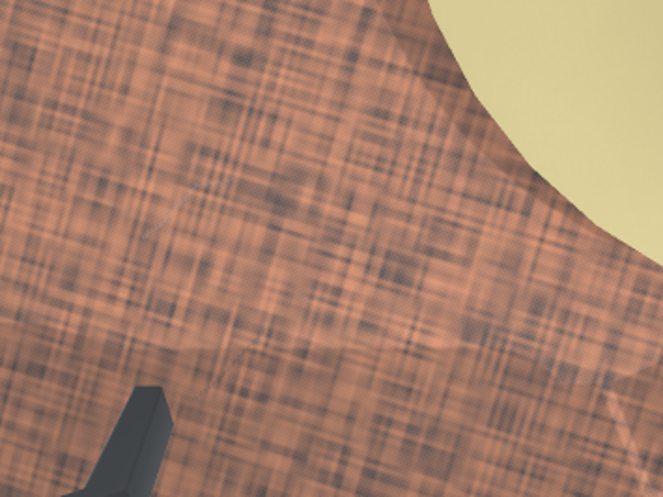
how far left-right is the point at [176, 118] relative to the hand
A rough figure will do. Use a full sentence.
Compared with the fingertips, the point at [176, 118] sits off to the side by 0.05m to the left.

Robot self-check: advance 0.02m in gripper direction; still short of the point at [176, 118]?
Yep.

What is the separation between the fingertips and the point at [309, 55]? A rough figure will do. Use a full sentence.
The gap between the jaw tips and the point at [309, 55] is about 0.07m.

